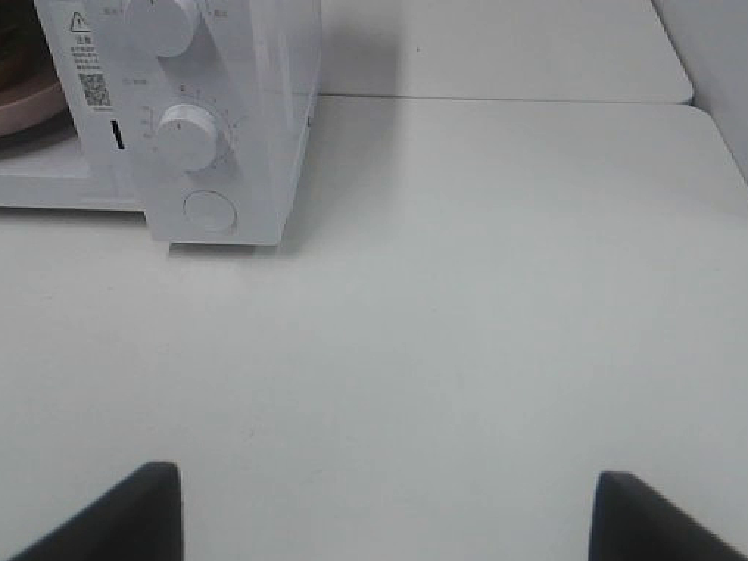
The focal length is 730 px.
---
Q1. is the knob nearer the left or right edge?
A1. left

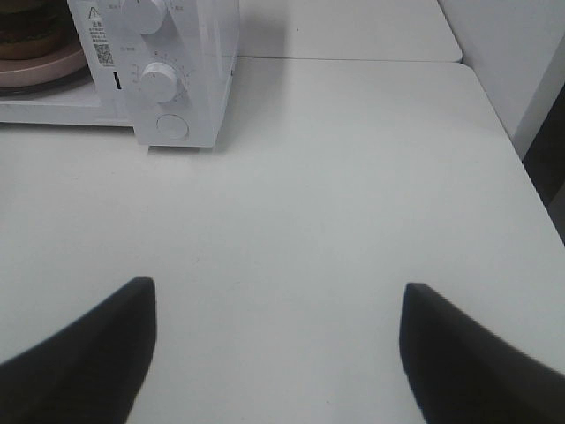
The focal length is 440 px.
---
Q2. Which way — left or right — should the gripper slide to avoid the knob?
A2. right

